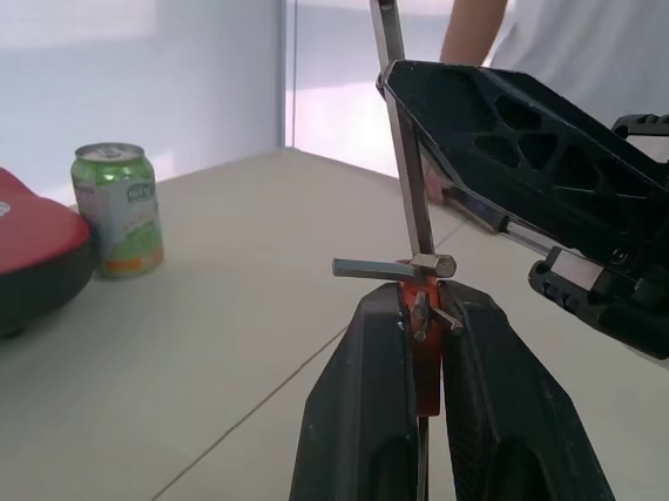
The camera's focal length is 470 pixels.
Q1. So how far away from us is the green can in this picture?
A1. 397 millimeters

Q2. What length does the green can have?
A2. 125 millimeters

